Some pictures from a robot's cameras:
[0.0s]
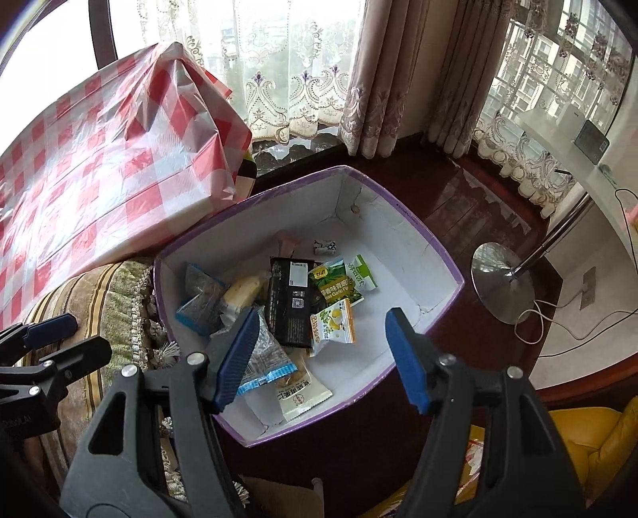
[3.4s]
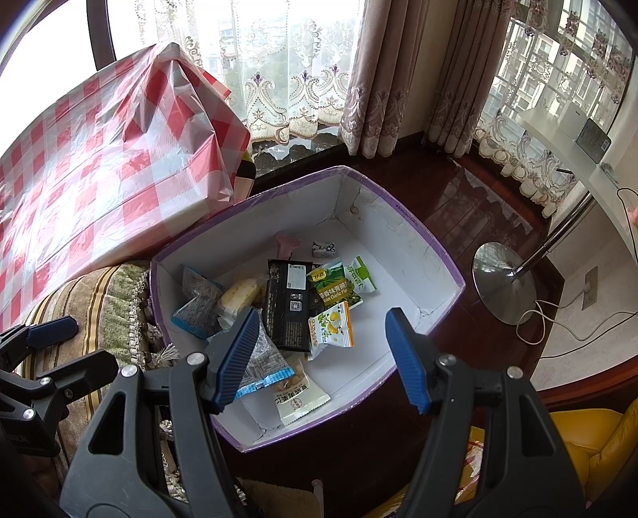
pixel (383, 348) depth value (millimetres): 317
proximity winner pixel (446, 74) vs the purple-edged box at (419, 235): purple-edged box at (419, 235)
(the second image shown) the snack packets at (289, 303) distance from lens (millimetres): 314
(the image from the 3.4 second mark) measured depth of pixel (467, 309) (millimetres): 866
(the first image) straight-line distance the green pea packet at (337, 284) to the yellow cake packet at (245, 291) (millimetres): 125
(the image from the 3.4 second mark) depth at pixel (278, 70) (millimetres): 802
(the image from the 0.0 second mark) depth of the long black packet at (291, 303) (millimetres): 317
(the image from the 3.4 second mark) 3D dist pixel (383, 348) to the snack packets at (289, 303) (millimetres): 145
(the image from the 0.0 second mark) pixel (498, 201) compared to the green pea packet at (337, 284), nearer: green pea packet at (337, 284)
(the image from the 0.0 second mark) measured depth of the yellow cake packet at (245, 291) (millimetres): 309
